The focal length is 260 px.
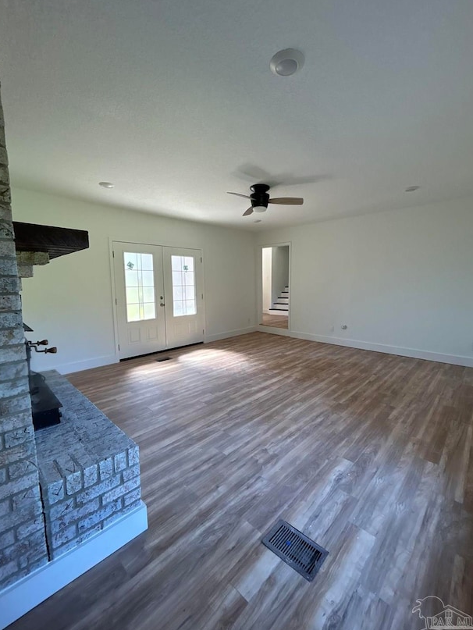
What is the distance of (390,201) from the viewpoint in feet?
13.2

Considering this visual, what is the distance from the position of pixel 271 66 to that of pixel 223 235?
4.62m

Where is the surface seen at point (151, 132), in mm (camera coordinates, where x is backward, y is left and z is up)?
(-2110, 704, 1509)

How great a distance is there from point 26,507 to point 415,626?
169 cm

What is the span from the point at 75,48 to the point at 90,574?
8.84 feet

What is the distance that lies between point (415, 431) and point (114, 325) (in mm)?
4395

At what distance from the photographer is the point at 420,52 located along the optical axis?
1354 mm

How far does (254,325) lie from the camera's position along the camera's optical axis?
7.08 meters

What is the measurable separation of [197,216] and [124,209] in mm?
1276

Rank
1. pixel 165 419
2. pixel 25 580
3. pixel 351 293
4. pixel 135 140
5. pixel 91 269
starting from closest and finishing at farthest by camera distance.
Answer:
1. pixel 25 580
2. pixel 135 140
3. pixel 165 419
4. pixel 91 269
5. pixel 351 293

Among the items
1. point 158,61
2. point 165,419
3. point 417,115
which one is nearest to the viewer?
point 158,61

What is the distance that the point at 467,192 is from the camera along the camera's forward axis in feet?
12.0

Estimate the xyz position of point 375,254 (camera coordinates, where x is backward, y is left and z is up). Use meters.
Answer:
(-4.87, -2.65, 1.17)

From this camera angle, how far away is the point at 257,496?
1721 mm

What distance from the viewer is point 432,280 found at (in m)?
4.30

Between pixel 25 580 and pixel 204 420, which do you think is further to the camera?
pixel 204 420

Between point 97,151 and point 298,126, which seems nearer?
point 298,126

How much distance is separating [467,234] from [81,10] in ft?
16.8

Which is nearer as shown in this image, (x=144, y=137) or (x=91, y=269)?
(x=144, y=137)

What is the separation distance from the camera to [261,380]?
11.9 feet

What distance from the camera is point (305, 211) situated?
4649 millimetres

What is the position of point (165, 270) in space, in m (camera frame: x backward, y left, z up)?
(-5.01, 1.39, 0.87)

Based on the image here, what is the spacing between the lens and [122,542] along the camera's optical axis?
4.69ft
